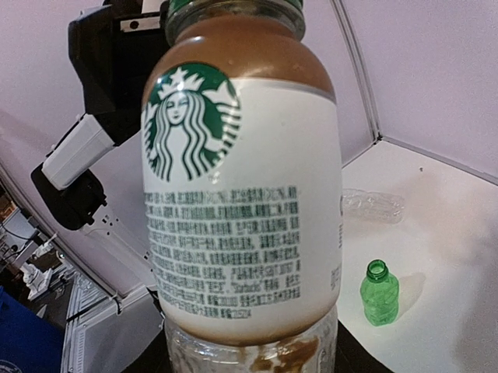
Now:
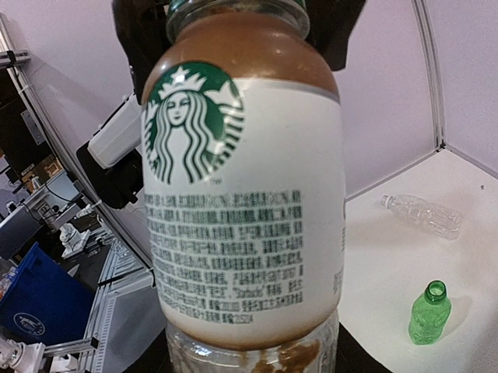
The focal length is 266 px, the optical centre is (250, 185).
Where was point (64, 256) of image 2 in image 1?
[30, 297]
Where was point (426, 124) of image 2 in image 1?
[360, 120]
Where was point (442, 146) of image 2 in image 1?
[379, 138]
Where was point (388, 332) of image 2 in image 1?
[346, 320]
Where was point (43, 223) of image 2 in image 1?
[4, 264]
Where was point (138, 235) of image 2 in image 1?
[95, 264]
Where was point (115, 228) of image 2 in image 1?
[75, 263]
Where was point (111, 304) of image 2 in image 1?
[81, 337]
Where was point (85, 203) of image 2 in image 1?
[43, 240]
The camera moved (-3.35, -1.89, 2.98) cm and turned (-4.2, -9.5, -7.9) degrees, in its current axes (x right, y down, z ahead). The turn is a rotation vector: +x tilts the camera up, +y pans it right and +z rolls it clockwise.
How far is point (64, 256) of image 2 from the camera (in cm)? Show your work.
In image 1: (30, 297)
Lens distortion: too large to triangulate
Estimated depth ≈ 105.7 cm
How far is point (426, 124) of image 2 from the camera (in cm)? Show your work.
In image 1: (360, 120)
Lens distortion: too large to triangulate
Estimated depth ≈ 71.0 cm
